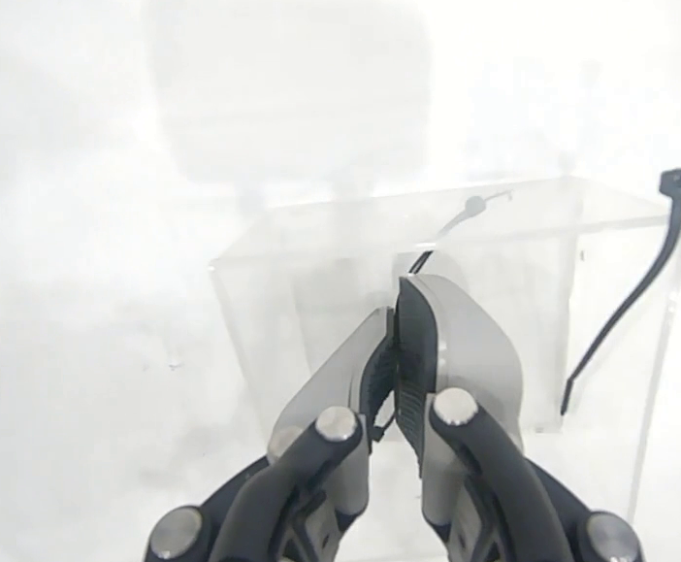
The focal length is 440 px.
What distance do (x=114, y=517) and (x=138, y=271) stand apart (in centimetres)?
11.1

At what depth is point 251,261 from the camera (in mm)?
135

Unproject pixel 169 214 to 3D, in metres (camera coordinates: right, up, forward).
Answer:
(-0.048, 0.019, 0.132)

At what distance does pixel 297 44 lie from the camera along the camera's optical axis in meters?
0.11

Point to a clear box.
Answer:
(308, 248)

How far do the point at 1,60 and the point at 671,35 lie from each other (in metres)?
0.17

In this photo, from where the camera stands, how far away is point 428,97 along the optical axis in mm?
113

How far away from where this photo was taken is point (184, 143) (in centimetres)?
12.4

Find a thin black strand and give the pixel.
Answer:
[420, 262]

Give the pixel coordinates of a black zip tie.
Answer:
(626, 300)

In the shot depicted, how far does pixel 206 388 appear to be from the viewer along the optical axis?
15.4cm

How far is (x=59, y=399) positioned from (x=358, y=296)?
11.1 cm

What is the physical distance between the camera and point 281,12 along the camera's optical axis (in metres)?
0.11

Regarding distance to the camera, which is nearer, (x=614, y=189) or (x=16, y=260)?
(x=614, y=189)

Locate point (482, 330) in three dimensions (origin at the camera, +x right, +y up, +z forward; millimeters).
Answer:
(31, -11, 89)

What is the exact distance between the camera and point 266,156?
0.12 metres

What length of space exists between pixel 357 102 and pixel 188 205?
2.19 inches

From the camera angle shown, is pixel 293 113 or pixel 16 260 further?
pixel 16 260

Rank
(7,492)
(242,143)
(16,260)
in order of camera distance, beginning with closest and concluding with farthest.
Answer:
(242,143) → (16,260) → (7,492)

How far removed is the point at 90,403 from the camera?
161mm
